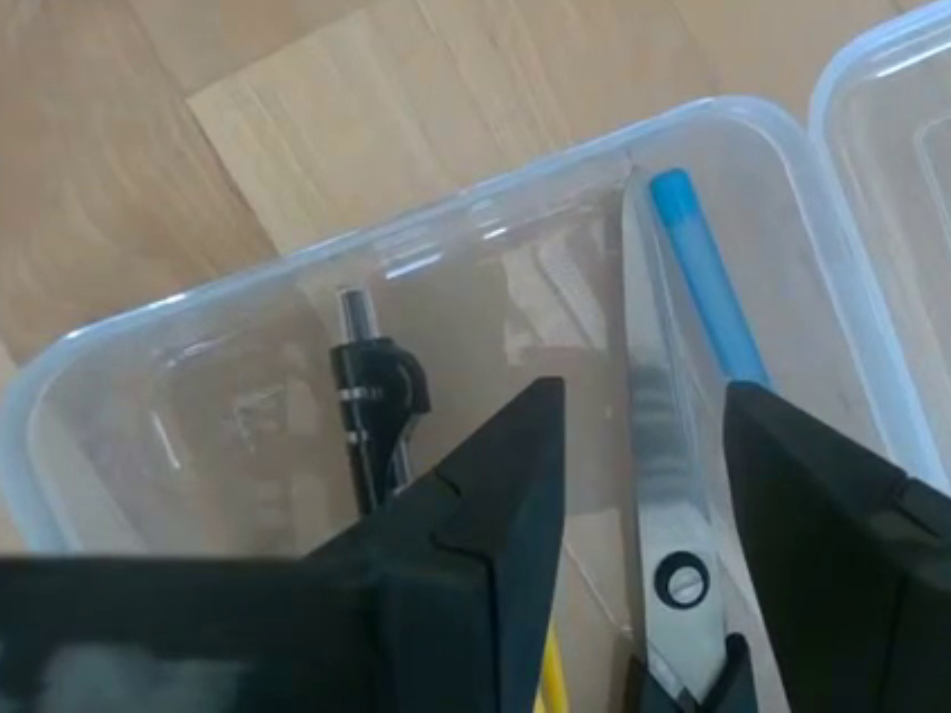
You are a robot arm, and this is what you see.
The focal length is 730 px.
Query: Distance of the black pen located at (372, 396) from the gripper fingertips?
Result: 5.3 cm
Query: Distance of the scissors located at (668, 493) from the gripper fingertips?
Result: 4.2 cm
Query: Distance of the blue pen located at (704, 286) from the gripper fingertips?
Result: 4.9 cm
